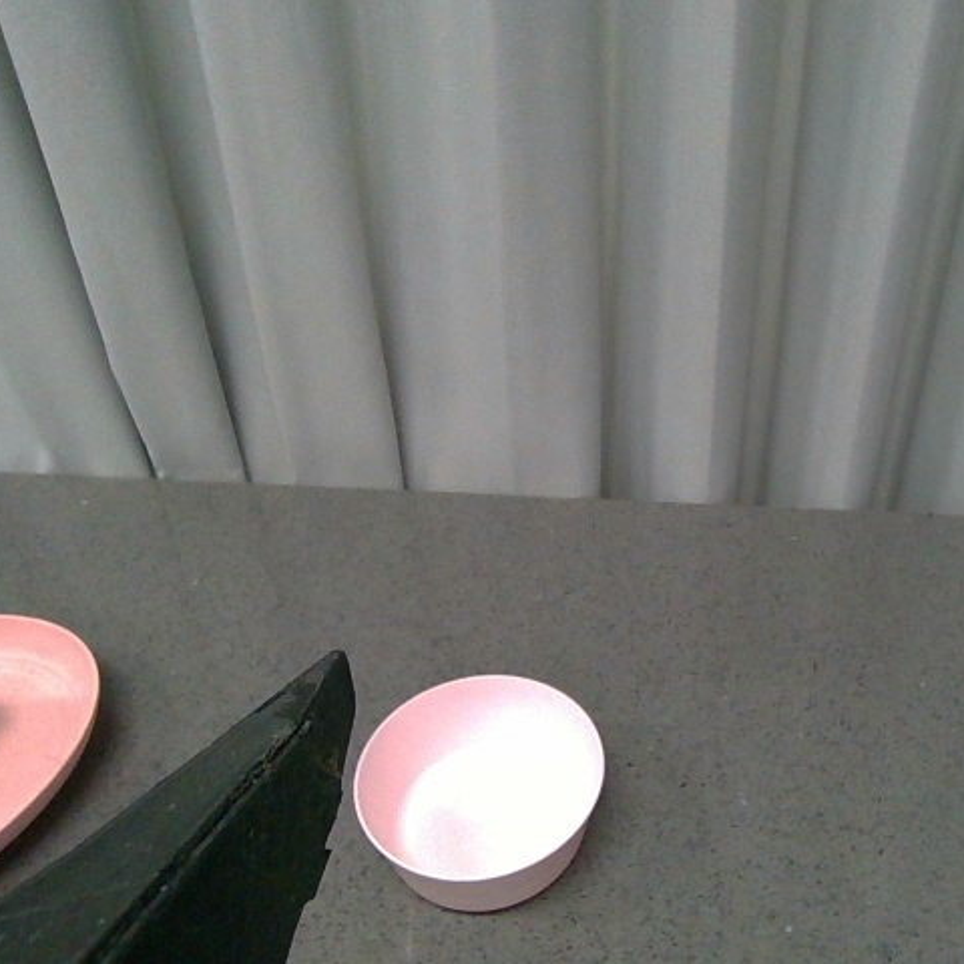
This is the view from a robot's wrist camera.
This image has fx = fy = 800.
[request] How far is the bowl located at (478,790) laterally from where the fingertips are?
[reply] 7.4 cm to the left
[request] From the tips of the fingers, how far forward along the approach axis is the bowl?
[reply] around 21.8 cm
